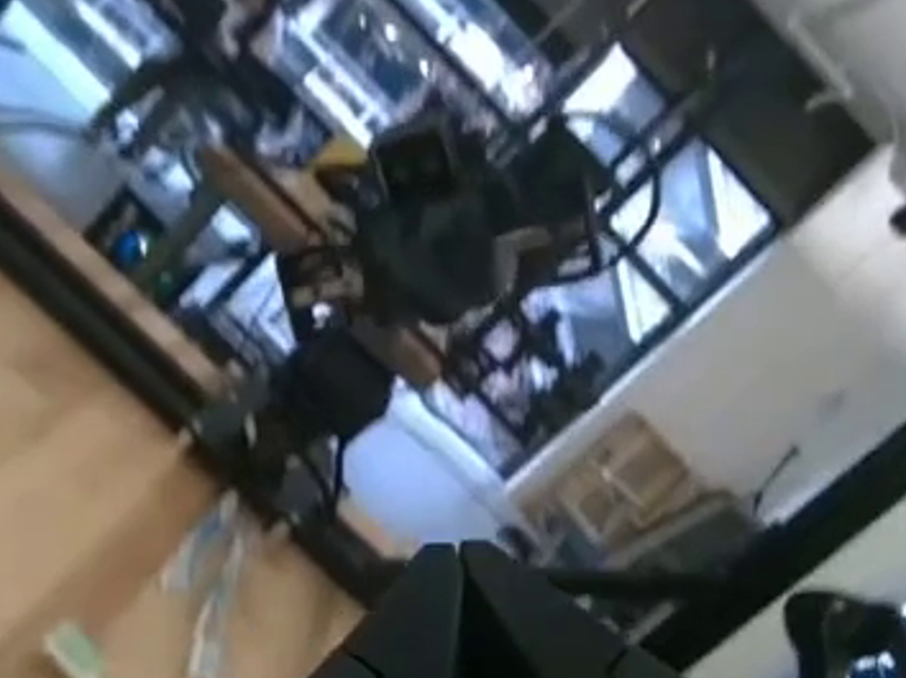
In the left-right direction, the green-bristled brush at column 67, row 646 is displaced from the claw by 16.5 centimetres to the left.
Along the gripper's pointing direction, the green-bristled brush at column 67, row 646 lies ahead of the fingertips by 24.0 centimetres.
